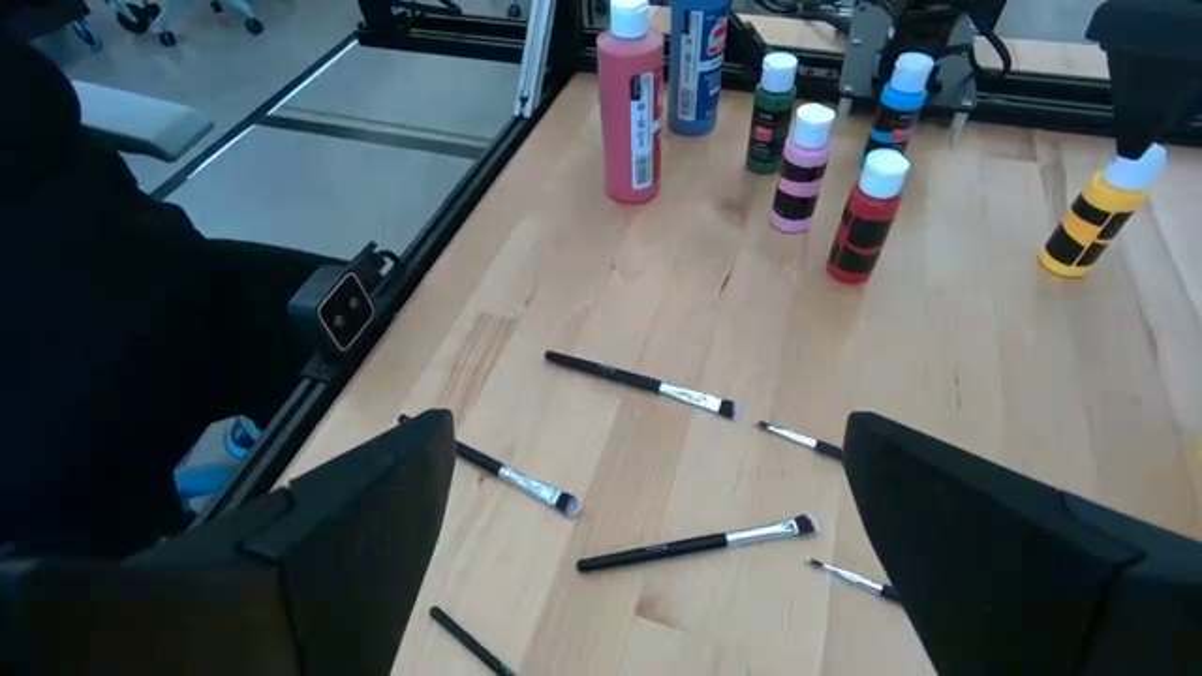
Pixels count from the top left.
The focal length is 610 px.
Input: I'd like to know the width of the yellow paint bottle at (1112, 196). In cm, please. Number only.
Output: 3.5
Input: Camera-to-black label at (770, 121) range? In cm, please. Number only.
Output: 51.5
Input: If I drew a straight line from the black label at (770, 121) to the white cap at (887, 166), how long would it be? In cm, please. Number only.
Output: 14.6
